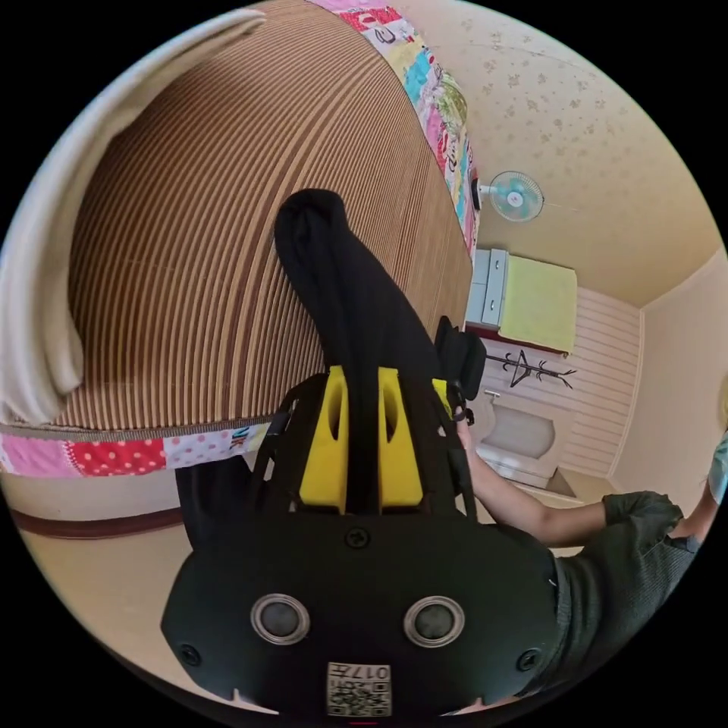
Quick one: the surface at [497, 375] or the surface at [492, 272], which is farther out from the camera? the surface at [497, 375]
please estimate depth for the surface at [520, 330]
Measure in m. Roughly is fine. roughly 2.3 metres
Find the depth of the surface at [559, 378]. Measure in m. Roughly is fine. roughly 2.3 metres
quick q: the surface at [490, 227] under 1 metre from the cam? Return a boolean. false
